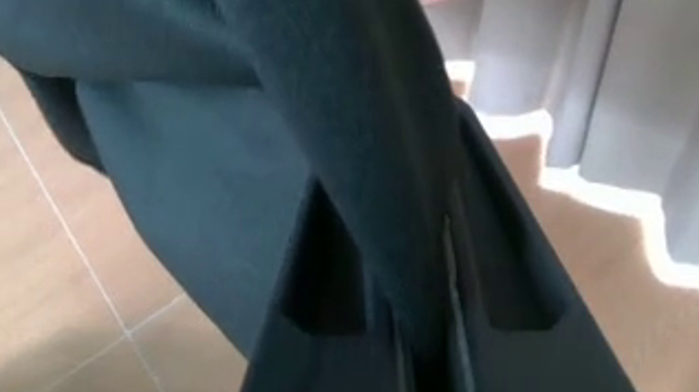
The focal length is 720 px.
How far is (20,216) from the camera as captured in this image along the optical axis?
125.7 centimetres

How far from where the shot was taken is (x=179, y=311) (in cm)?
115.3

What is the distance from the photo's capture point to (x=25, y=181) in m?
1.30

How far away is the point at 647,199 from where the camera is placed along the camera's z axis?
3.935 ft

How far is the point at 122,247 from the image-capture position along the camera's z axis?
3.988 feet

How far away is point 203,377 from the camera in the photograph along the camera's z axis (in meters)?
1.10

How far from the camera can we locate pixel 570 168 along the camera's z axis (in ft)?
4.09
